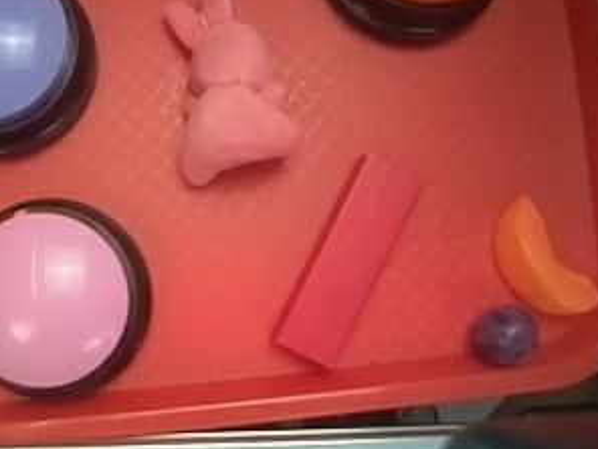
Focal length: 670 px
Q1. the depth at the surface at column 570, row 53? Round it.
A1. About 0.34 meters from the camera.

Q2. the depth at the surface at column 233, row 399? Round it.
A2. About 0.28 meters from the camera.

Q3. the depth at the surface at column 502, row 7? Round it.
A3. About 0.34 meters from the camera.

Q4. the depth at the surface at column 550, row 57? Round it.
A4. About 0.34 meters from the camera.

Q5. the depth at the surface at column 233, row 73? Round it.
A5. About 0.28 meters from the camera.

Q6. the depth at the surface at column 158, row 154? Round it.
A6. About 0.30 meters from the camera.

